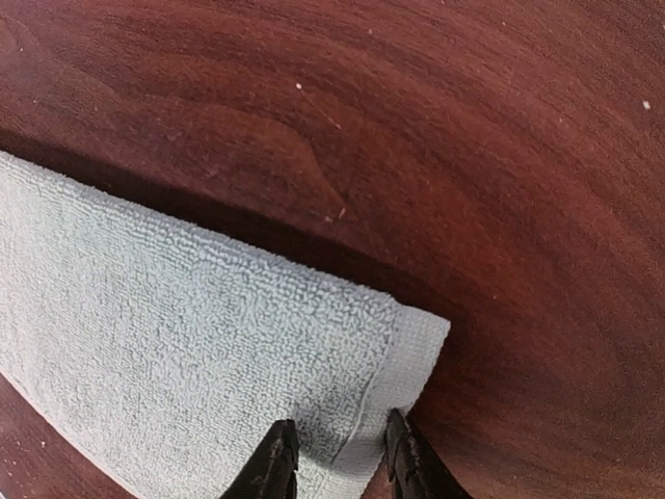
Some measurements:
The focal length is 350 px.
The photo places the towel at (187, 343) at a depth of 96 mm.
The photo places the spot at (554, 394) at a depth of 83 mm.
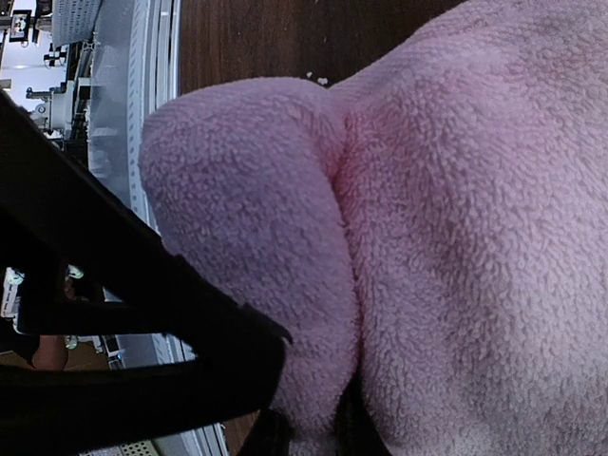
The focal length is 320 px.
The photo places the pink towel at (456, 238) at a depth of 65 mm.
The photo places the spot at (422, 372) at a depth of 70 mm.
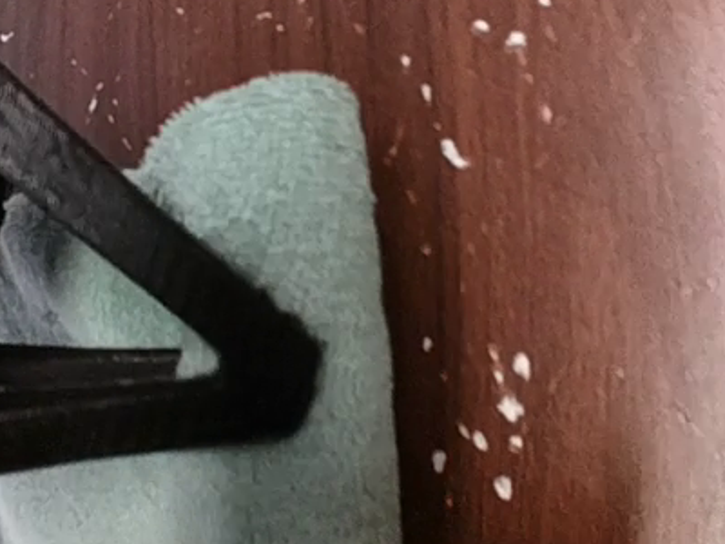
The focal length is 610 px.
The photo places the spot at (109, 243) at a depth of 73 mm.
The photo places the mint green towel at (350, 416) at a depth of 97 mm.
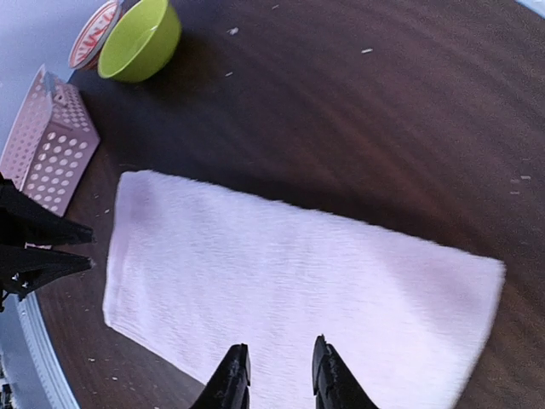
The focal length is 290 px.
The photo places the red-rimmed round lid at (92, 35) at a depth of 330 mm.
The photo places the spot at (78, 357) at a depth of 290 mm.
